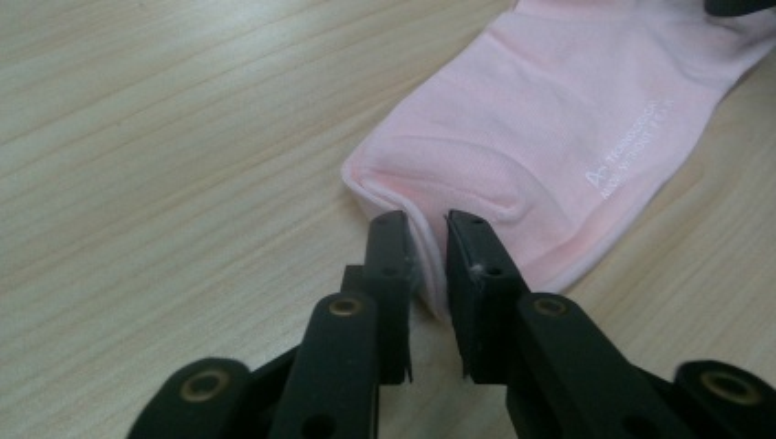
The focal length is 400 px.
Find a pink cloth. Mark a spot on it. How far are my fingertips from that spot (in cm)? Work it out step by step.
Where the fingertips would meet: pixel (422, 246), depth ≈ 11.4 cm
Pink cloth: pixel (540, 139), depth ≈ 12.0 cm
Forward = object depth - fingertip depth = 12.0 - 11.4 = 0.6 cm
Right of the fingertips ≈ 3.7 cm
Down from the fingertips ≈ -3.2 cm
Straight-line distance = √(forward² + right² + down²) = √(0.6² + 3.7² + (-3.2)²) = 4.9 cm
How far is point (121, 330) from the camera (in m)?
0.103
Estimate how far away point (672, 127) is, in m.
0.140
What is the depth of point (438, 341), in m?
0.106
